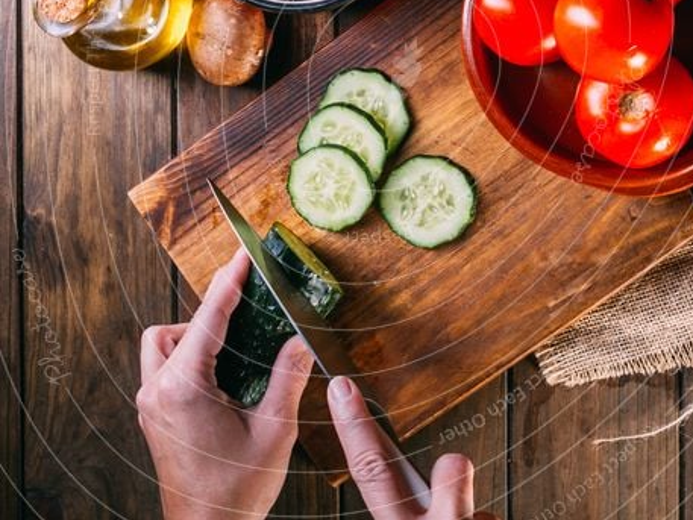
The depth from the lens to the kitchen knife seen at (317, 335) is 32.2 inches.
